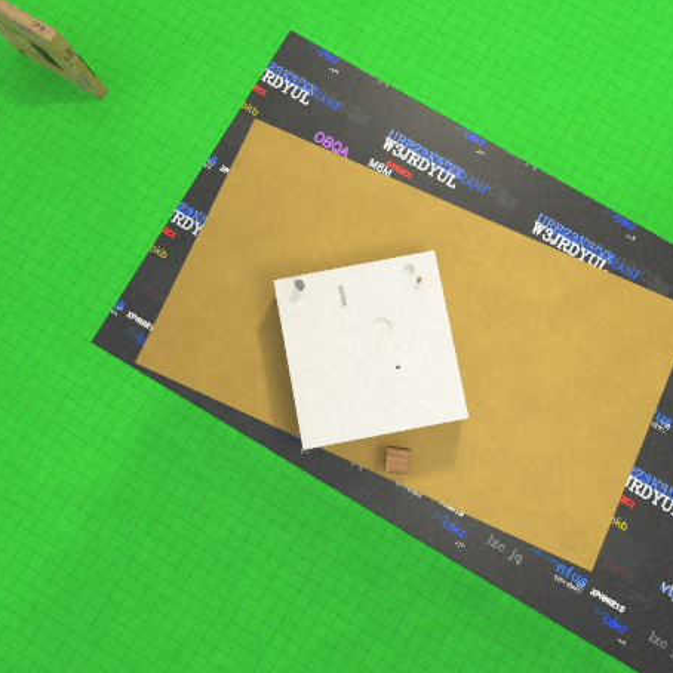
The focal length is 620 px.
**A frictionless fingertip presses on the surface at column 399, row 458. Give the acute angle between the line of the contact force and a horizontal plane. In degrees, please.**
89 deg.

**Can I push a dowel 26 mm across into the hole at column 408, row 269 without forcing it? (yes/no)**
No.

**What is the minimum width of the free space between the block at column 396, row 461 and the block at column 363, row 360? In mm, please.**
18 mm.

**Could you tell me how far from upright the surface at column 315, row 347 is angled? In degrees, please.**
90 deg.

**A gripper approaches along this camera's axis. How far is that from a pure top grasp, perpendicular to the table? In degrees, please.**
6 deg.

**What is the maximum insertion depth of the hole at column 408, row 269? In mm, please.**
7 mm.

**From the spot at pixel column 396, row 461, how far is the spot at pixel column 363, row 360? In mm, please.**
136 mm.

